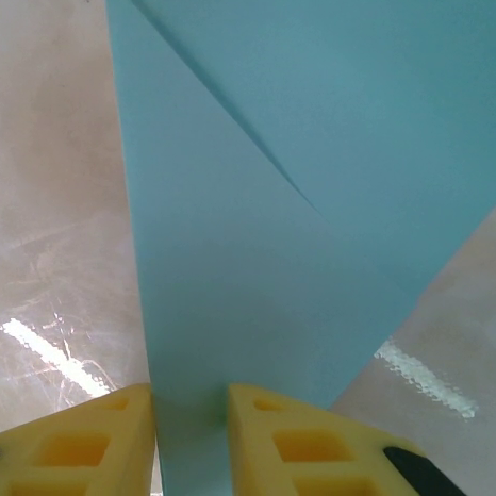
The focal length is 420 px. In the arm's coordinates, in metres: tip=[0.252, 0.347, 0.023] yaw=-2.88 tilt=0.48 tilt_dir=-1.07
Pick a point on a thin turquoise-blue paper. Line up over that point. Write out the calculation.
Thin turquoise-blue paper: pixel (315, 160)
Where the gripper would land: (197, 386)
Error right in the image ~ 0.030 m
Error up in the image ~ 0.056 m
Image right, in the arm's axes = (cos(yaw), sin(yaw)) = (cos(-2.88), sin(-2.88)) = (-0.966, -0.259)
Image up, in the arm's axes = (-sin(yaw), cos(yaw)) = (0.259, -0.966)
Move = error right * image right + error up * image up = 0.030 * (-0.966, -0.259) + 0.056 * (0.259, -0.966) = (-0.014, -0.062) m
Goal = tip + move = (0.252, 0.347) + (-0.014, -0.062) = (0.238, 0.285) m
Distance to move = sqrt((-0.014)**2 + (-0.062)**2) = 0.064 m
Lined up before the move (within 0.02 m)? 0.064 >= 0.02, so no
